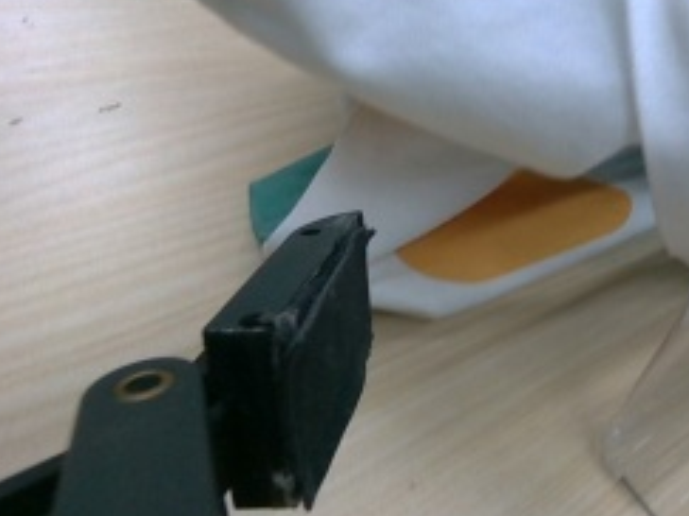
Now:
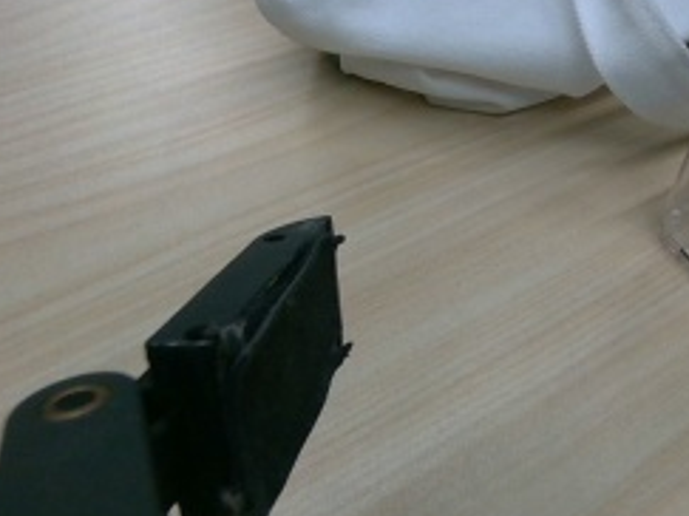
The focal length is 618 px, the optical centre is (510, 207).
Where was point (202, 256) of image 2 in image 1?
hidden
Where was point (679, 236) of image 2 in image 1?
[624, 463]
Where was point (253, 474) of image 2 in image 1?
on the gripper
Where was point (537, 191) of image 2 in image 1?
[484, 407]
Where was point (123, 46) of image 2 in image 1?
[40, 222]
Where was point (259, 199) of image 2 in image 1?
hidden
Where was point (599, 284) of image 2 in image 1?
out of view
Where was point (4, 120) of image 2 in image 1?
out of view
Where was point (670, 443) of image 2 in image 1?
out of view
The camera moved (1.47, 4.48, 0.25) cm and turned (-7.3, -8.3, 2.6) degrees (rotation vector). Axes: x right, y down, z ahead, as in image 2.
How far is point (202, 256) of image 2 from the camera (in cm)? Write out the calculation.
Same point in image 1: hidden, so can't triangulate
Depth ~ 17.8 cm
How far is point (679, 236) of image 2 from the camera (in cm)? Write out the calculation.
Same point in image 1: (624, 463)
Lens distortion: small
With the camera's turn undone = (624, 463) rotated by (7.3, 8.3, -2.6) degrees = (723, 375)
Parallax in y = 375 - 236 = 139 px
Pixels from centre = 375 - 207 = 168 px
Depth = (focal length * move down - pixels from centre * move ahead) / parallax = (618 * 4.48 - 168 * 0.25) / 139 = (2768.64 - 42) / 139 = 2726.64 / 139 = 19.6 cm
